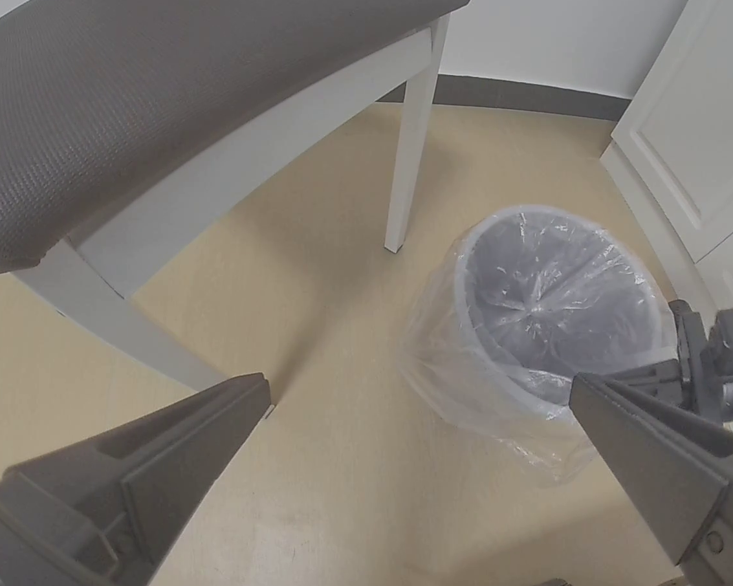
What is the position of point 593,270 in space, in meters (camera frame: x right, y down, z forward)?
(0.253, -0.015, 0.325)

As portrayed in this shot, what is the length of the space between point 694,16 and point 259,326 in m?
0.993

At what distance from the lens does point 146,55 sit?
0.334ft

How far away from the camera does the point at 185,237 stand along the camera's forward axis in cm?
16.6

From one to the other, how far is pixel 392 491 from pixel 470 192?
556mm

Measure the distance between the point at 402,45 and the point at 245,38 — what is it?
15.5 centimetres

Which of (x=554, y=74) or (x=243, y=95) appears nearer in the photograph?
(x=243, y=95)

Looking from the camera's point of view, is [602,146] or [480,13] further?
[602,146]

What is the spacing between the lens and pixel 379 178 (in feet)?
2.159

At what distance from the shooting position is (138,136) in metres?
0.092

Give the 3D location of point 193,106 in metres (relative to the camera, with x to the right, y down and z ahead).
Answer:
(-0.063, -0.062, 0.100)

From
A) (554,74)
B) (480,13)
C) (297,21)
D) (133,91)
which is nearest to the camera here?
(133,91)

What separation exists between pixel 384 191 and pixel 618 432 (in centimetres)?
62.8

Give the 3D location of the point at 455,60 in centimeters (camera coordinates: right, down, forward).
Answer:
(21.0, -56.8, 67.3)

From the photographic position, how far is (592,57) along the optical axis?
0.624m

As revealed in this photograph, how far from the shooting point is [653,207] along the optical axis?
0.568m

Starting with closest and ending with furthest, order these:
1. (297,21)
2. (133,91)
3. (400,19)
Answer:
(133,91) → (297,21) → (400,19)

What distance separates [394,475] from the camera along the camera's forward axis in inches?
17.17

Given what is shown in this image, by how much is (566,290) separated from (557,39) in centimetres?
71.1

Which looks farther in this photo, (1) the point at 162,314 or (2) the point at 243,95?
(1) the point at 162,314

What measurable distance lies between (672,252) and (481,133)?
0.542 meters

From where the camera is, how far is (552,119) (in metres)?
0.794

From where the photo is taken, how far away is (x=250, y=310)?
1.738 feet
